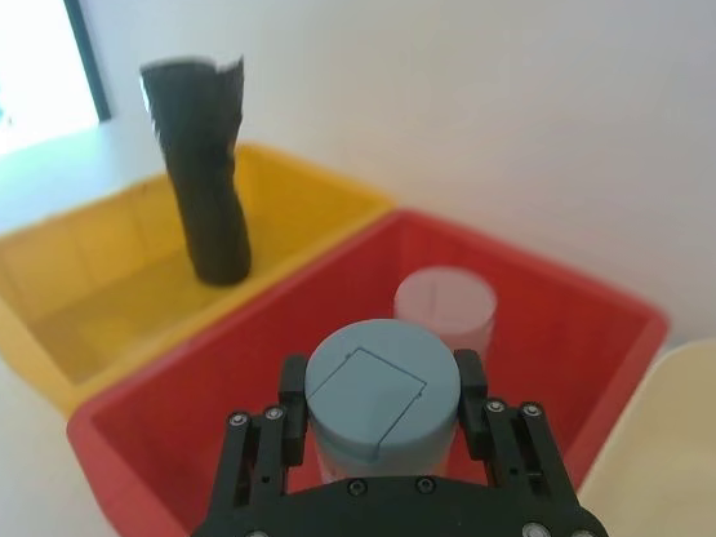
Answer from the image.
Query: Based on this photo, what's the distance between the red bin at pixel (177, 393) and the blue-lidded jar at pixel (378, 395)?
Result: 13.8 centimetres
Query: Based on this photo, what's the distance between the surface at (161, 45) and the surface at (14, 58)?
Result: 111.0 centimetres
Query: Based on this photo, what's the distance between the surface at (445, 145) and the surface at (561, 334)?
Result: 16.9 centimetres
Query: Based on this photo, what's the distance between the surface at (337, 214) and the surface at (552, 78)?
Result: 17.6 centimetres
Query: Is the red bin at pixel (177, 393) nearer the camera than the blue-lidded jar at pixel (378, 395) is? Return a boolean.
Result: false
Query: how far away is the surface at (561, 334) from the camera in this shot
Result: 29.9 centimetres
